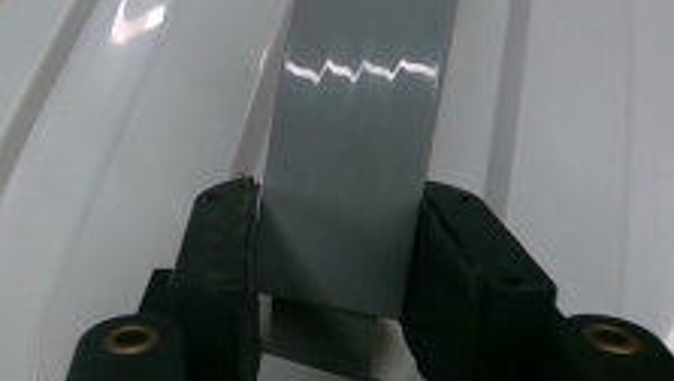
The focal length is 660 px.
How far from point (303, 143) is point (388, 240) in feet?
0.067

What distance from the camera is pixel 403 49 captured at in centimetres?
10.3

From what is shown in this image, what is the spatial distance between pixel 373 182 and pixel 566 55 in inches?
7.19

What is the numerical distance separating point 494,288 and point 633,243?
0.567ft

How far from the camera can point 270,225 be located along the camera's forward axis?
109mm

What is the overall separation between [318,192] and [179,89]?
0.132 m

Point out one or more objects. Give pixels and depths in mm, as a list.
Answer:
- grey tape handle (364, 113): 103 mm

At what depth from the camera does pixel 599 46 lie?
0.868ft

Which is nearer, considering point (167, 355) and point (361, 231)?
point (167, 355)

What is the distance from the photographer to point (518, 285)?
79mm

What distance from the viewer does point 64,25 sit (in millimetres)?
217

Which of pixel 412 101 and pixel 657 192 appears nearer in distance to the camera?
pixel 412 101

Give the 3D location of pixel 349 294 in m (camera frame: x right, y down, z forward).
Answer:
(0.002, 0.017, 0.110)

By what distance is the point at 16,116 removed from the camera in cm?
20.0

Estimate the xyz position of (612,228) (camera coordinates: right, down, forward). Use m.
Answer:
(0.092, 0.013, 0.231)

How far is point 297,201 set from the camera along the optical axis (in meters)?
0.107

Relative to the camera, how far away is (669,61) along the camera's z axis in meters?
0.265
